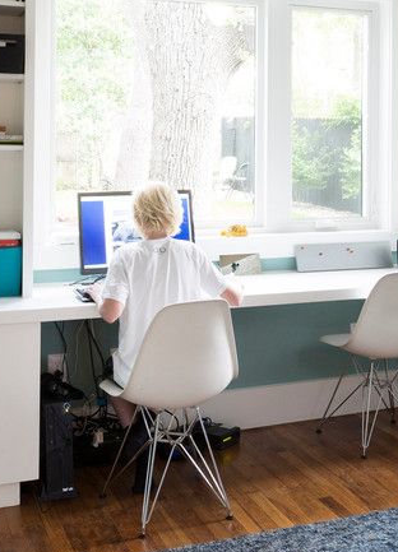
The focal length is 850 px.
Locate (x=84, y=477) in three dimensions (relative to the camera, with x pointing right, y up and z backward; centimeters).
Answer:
(-45, -79, -362)

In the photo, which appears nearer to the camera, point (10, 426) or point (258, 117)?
point (10, 426)

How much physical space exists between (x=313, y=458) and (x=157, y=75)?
6.06ft

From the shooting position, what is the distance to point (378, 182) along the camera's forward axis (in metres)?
4.42

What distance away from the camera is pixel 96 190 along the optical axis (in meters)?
3.90

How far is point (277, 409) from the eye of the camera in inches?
168

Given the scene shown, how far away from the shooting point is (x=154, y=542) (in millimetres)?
3084

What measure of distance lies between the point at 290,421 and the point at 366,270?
0.82 metres

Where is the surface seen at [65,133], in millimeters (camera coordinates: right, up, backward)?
(-599, 643, -3829)

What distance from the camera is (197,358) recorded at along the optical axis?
10.1 feet

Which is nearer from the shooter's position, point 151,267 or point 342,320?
point 151,267

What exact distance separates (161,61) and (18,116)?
773mm

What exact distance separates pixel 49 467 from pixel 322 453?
1.23m

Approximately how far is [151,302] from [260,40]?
1.61 m

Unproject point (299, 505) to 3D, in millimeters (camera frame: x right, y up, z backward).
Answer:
(381, -847, -3369)

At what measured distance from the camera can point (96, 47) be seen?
3.81m

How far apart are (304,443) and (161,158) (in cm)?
145

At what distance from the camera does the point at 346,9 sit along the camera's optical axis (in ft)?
13.9

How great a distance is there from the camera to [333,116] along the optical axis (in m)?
4.30

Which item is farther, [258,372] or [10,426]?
[258,372]

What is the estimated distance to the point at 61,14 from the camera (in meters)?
3.73
